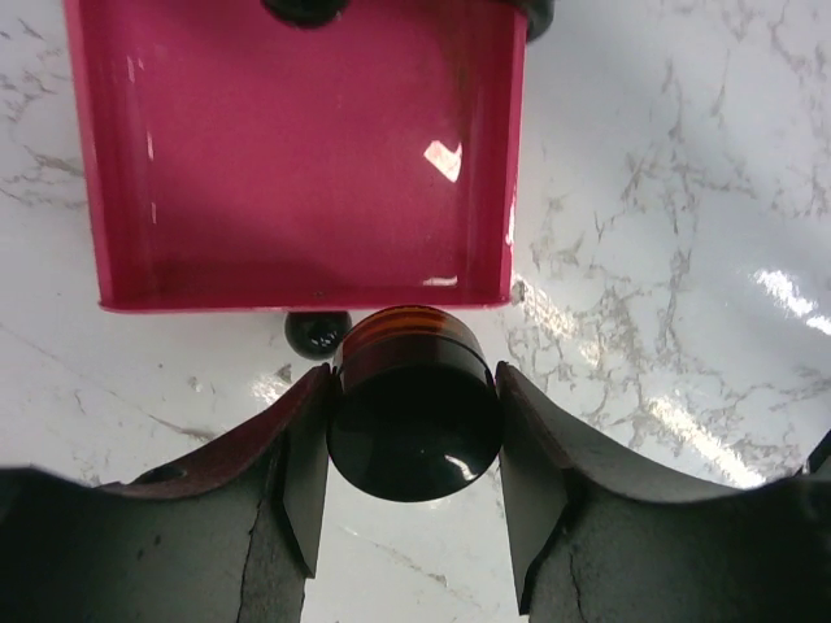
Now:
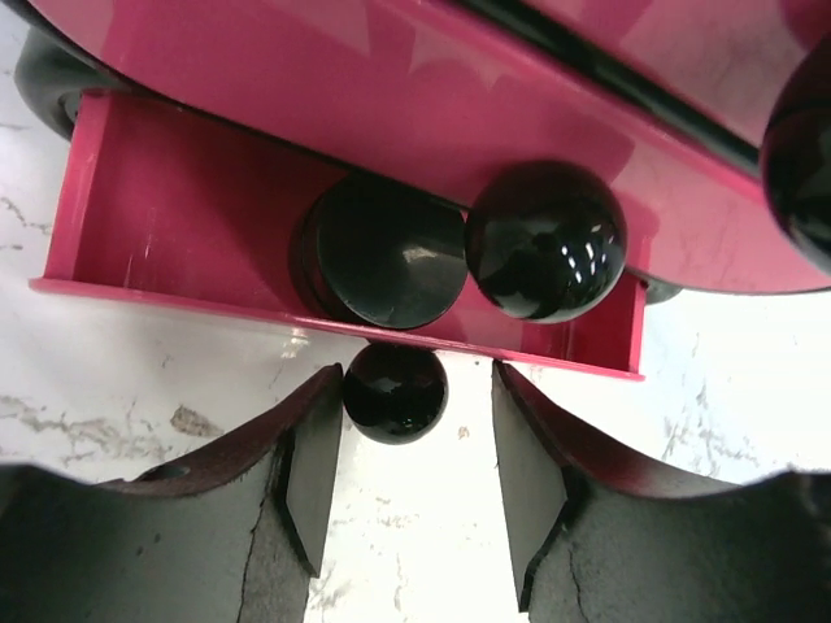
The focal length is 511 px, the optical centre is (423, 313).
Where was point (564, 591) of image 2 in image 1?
on the gripper
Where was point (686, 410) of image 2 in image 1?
[654, 146]
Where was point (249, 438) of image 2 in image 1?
on the gripper
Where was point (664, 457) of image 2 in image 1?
[627, 191]
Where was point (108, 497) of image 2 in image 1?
on the gripper
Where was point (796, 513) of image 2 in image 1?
on the gripper
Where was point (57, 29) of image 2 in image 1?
out of view
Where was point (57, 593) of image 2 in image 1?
on the gripper
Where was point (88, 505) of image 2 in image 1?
on the gripper
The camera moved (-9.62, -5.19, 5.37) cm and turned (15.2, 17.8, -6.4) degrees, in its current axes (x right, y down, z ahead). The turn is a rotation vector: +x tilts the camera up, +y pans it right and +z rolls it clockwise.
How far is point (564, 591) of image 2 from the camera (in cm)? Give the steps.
In image 1: it moves with the camera, so can't triangulate
Depth ≈ 7.8 cm
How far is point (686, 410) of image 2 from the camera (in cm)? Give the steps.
In image 1: (654, 146)
Lens distortion: small
With the camera's turn undone = (654, 146) rotated by (-15.2, -17.8, 6.4) degrees = (483, 310)
Disparity in x = 483 − 686 = -203 px
Pixels from centre = 483 − 423 = 60 px
Depth = (focal length × move right − pixels from centre × move ahead) ÷ disparity = (511 × (-9.62) − 60 × 5.37) ÷ (-203) = (-4915.82 − 322.2) ÷ (-203) = -5238.02 ÷ (-203) = 25.8 cm
